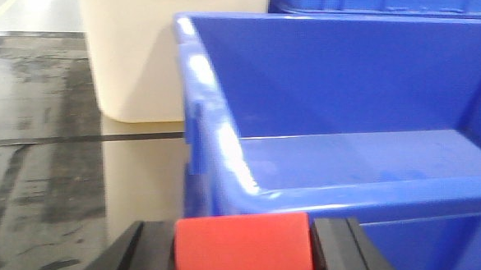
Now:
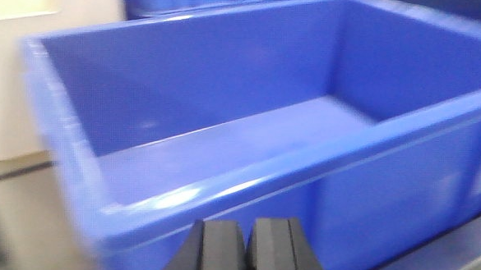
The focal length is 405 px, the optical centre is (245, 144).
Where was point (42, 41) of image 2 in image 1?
[194, 19]
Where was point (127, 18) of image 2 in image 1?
[270, 11]
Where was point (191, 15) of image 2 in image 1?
[339, 17]
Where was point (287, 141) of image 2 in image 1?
[407, 168]
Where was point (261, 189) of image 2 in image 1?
[411, 210]
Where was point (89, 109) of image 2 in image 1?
hidden
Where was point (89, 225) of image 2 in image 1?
[231, 200]
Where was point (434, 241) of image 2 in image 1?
out of view
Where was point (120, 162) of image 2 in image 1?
hidden
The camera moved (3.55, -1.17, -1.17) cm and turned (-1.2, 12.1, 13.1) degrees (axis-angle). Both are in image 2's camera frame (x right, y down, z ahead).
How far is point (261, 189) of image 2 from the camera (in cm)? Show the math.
Same point in image 1: (411, 210)
Lens distortion: small
Without the rotation = (411, 210) rotated by (1.2, -12.1, -13.1) degrees = (327, 170)
Parallax in x = 327 - 261 = 66 px
Pixels from centre = 327 - 245 = 82 px
Depth = (focal length * move right - pixels from centre * move ahead) / parallax = (405 * 3.55 - 82 * (-1.17)) / 66 = (1437.75 - (-95.94)) / 66 = 1533.69 / 66 = 23.2 cm
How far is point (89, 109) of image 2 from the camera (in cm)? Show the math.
Same point in image 1: hidden, so can't triangulate
Estimated depth ~ 50.6 cm
